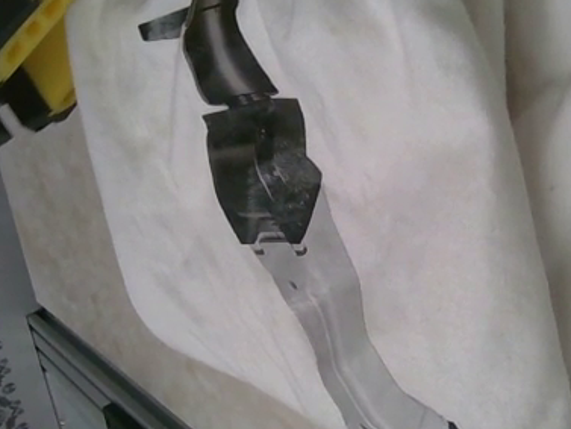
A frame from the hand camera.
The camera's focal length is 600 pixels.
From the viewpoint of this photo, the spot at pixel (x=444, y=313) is 16.5 centimetres away.
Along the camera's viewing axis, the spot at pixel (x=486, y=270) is 15.0 centimetres out.
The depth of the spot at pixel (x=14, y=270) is 72.3 centimetres.
